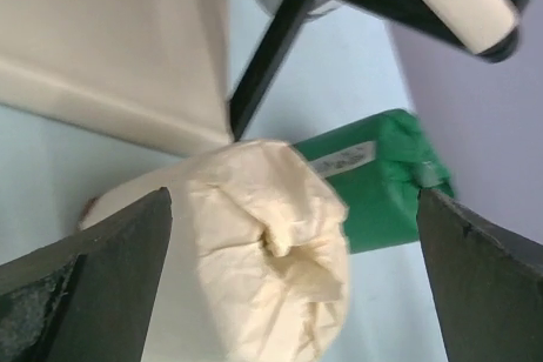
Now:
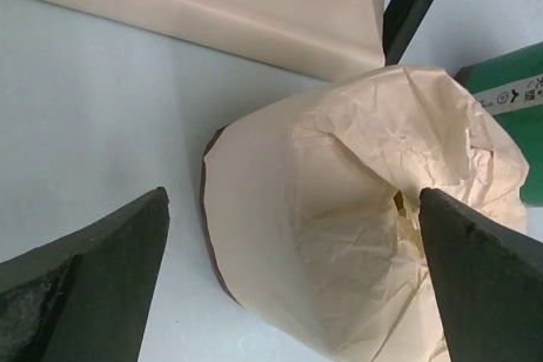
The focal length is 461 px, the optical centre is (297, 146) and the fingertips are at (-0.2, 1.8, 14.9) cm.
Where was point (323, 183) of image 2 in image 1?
[213, 222]
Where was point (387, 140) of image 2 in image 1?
[255, 190]
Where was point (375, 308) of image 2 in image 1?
[255, 316]
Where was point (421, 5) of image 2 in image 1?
[257, 96]
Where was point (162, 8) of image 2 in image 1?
[43, 92]
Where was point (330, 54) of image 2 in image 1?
[189, 134]
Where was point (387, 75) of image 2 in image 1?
[248, 146]
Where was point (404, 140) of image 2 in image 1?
[266, 190]
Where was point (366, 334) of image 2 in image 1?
[251, 336]
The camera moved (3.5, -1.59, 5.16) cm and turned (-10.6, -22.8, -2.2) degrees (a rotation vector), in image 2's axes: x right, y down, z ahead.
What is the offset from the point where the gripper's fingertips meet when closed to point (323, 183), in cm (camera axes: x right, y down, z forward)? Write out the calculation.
In image 1: (213, 222)
Lens distortion: small
With the camera's turn undone = (213, 222) rotated by (10.6, 22.8, 2.2) degrees = (398, 135)
Shift in x = 398 - 323 = 75 px
Pixels from centre = 398 - 297 = 101 px
Depth = (focal length × move right - pixels from centre × move ahead) / shift = (461 × 3.5 - 101 × 5.16) / 75 = (1613.5 - 521.16) / 75 = 1092.34 / 75 = 14.6 cm
Right of the camera = (x - centre x) × depth / focal length = (323 - 297) × 14.6 / 461 = 0.8 cm
Down from the camera = (y - centre y) × depth / focal length = (183 - 146) × 14.6 / 461 = 1.2 cm
From the fingertips = (right, down, depth) - fingertips = (0.8, 1.2, 14.6) - (-0.2, 1.8, 14.9) = (1.0, -0.6, -0.3) cm
If I closed now, would that point be between the fingertips? yes
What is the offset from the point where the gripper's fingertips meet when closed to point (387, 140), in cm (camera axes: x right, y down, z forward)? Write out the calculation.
In image 1: (255, 190)
Lens distortion: small
With the camera's turn undone = (255, 190) rotated by (10.6, 22.8, 2.2) degrees = (444, 105)
Shift in x = 444 - 387 = 57 px
Pixels from centre = 444 - 297 = 147 px
Depth = (focal length × move right - pixels from centre × move ahead) / shift = (461 × 3.5 - 147 × 5.16) / 57 = (1613.5 - 758.52) / 57 = 854.98 / 57 = 15.0 cm
Right of the camera = (x - centre x) × depth / focal length = (387 - 297) × 15.0 / 461 = 2.9 cm
Down from the camera = (y - centre y) × depth / focal length = (140 - 146) × 15.0 / 461 = -0.2 cm
From the fingertips = (right, down, depth) - fingertips = (2.9, -0.2, 15.0) - (-0.2, 1.8, 14.9) = (3.1, -2.0, 0.1) cm
If I closed now, would that point be between the fingertips? maybe
